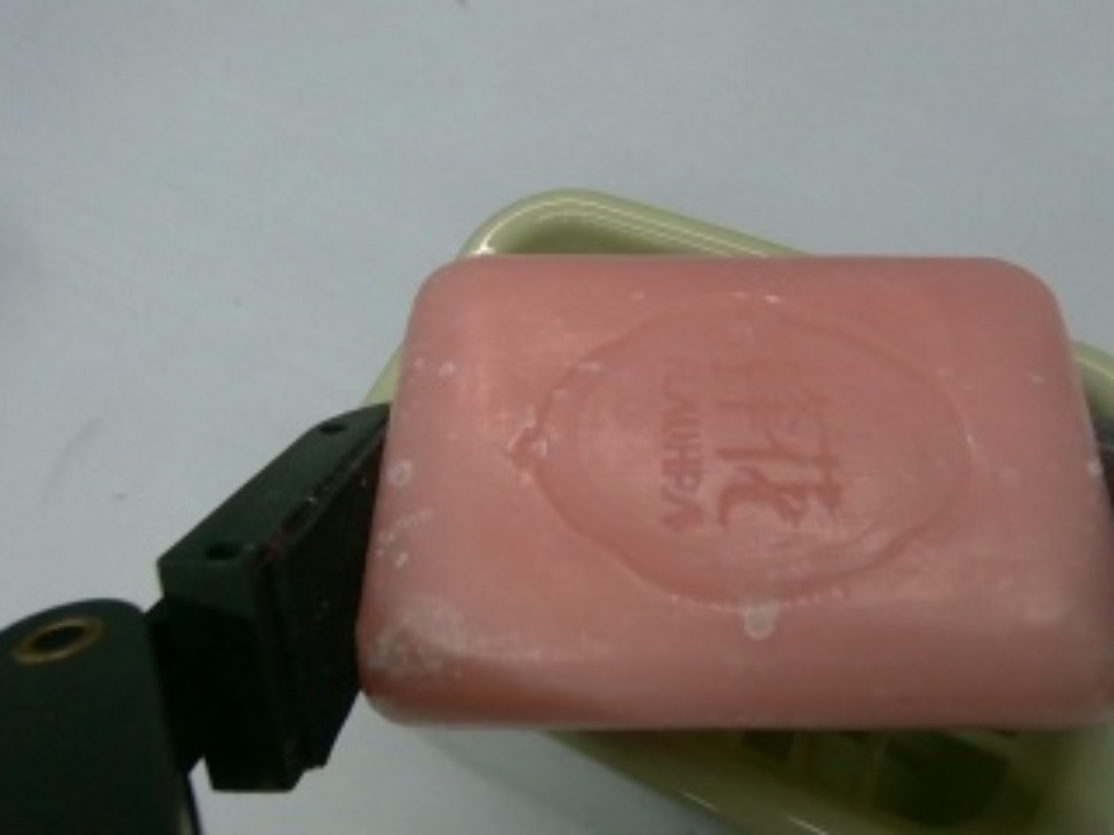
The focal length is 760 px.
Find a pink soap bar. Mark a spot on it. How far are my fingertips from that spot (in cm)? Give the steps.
Where the fingertips would meet: at (715, 475), depth: about 11.2 cm
Pink soap bar: at (746, 520), depth: about 7.2 cm
Ahead = object depth - fingertip depth = 7.2 - 11.2 = -4.0 cm
Right of the fingertips: about 0.0 cm
Down from the fingertips: about 0.1 cm
Straight-line distance = sqrt(ahead^2 + right^2 + down^2) = sqrt((-4.0)^2 + 0.0^2 + 0.1^2) = 4.0 cm
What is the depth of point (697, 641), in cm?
6.8
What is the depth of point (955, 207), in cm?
16.6
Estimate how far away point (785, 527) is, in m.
0.072
